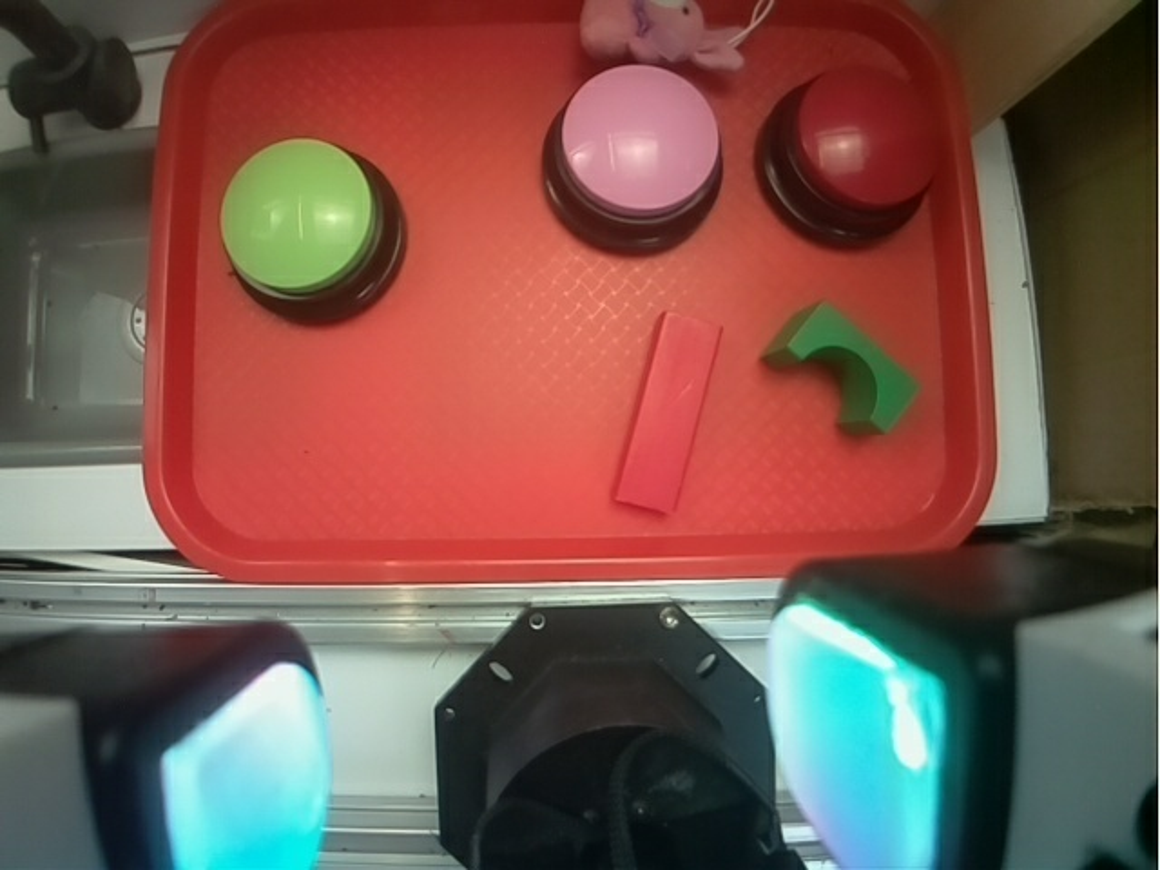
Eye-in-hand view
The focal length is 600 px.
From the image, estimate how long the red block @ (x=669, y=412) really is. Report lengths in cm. 8.9 cm
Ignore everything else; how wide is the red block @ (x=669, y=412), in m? 0.028 m
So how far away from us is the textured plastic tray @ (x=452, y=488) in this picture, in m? 0.284 m
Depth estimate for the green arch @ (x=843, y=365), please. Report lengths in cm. 28.0 cm
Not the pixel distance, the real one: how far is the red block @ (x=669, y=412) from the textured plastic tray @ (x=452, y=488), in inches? 4.2 in
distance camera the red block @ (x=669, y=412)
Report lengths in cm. 27.3 cm
